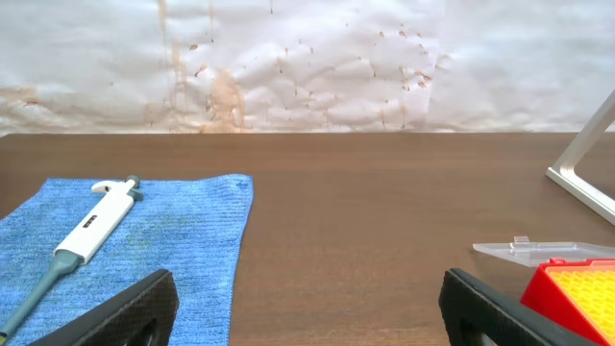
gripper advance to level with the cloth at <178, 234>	21 cm
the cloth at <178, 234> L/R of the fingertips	left
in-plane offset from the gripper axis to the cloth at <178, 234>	left: 16 cm, then down: 15 cm
